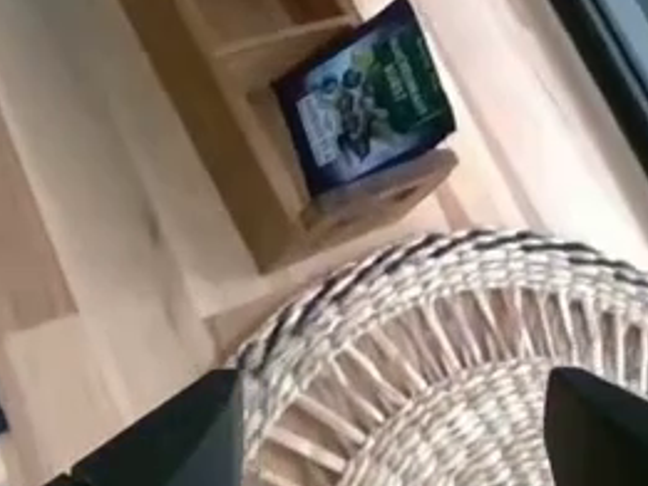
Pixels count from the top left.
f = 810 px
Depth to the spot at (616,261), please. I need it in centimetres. 41.3 cm
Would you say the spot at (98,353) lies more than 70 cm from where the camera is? No
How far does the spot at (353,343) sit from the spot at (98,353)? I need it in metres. 0.106 m
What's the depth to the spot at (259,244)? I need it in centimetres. 33.7 cm
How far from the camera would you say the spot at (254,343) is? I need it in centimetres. 32.8 cm
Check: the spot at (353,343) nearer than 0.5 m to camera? Yes
